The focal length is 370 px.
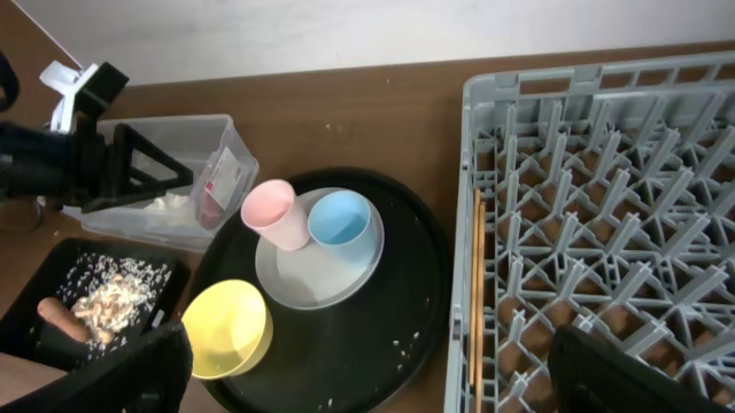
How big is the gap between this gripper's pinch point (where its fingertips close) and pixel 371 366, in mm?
361

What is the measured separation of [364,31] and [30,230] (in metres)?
0.762

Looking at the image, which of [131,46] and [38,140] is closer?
[38,140]

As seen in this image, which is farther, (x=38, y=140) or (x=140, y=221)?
(x=140, y=221)

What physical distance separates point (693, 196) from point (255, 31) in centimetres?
75.2

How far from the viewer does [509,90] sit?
19.91 inches

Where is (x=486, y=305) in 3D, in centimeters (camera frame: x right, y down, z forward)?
(13.9, 11.4, 42.3)

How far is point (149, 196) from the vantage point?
1.136ft

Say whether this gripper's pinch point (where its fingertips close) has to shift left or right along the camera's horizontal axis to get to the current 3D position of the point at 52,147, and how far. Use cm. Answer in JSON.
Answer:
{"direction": "left", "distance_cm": 25.4}

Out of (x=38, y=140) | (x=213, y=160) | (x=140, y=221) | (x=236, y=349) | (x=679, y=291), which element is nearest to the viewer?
(x=38, y=140)

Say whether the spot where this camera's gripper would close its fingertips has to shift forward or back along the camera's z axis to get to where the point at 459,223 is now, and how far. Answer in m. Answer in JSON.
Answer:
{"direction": "forward", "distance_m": 0.291}

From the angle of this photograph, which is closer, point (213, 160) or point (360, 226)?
point (360, 226)

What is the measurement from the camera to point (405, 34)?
67.4 centimetres

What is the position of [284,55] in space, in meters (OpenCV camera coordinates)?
(-0.167, -0.314, 0.777)

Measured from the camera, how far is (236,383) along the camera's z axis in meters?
0.455

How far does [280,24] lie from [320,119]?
0.675 feet

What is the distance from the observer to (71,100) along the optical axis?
0.324m

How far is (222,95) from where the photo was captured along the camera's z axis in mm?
827

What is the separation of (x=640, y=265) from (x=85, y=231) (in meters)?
0.845

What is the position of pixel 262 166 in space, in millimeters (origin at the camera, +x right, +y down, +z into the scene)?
(-182, -69, 666)

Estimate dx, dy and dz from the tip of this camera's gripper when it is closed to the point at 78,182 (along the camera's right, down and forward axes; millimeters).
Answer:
(-237, -54, 212)

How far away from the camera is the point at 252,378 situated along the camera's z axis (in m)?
0.454

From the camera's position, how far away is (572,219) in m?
0.368

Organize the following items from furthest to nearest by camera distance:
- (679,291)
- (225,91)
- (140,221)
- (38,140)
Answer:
(225,91) → (140,221) → (679,291) → (38,140)

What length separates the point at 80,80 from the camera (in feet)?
1.077

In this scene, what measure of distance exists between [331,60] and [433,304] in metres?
0.541

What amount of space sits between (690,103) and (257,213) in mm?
574
